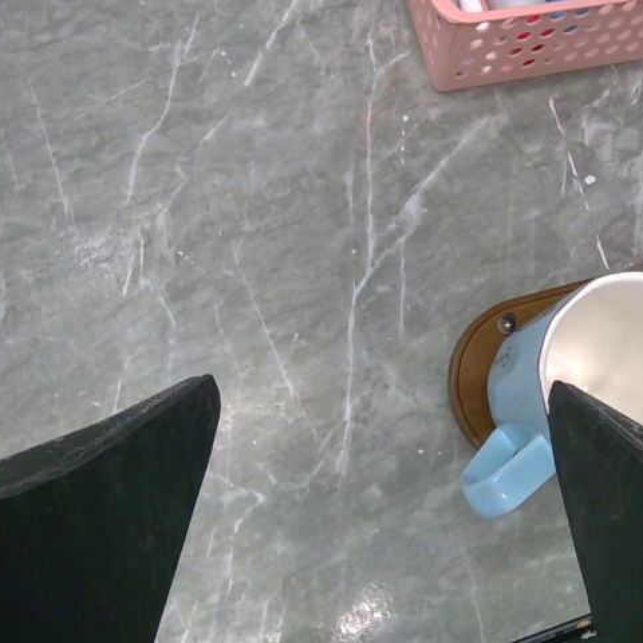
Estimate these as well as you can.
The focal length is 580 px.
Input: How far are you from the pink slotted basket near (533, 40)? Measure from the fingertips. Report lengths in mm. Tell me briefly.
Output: Looks like 275 mm.
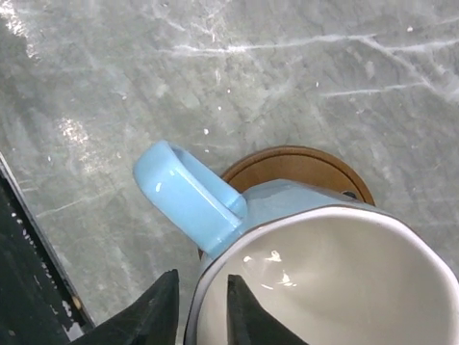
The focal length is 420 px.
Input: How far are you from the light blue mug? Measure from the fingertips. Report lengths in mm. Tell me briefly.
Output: Looks like 61 mm.
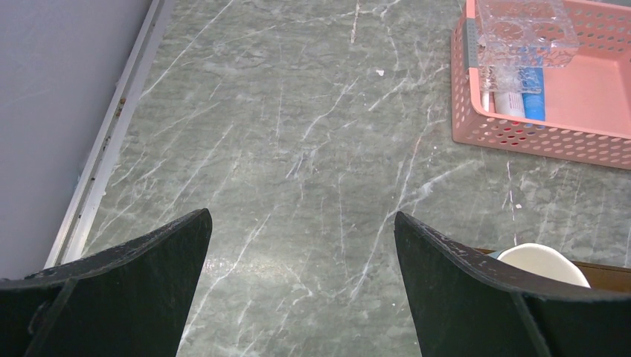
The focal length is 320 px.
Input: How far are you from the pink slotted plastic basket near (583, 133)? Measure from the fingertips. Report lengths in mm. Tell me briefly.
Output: Looks like 387 mm.
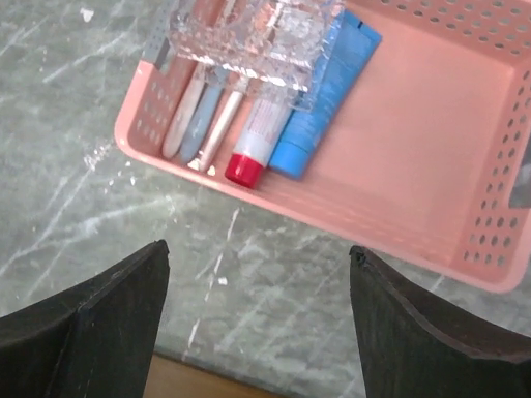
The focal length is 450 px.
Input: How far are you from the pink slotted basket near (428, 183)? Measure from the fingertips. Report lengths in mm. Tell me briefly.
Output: Looks like 281 mm.
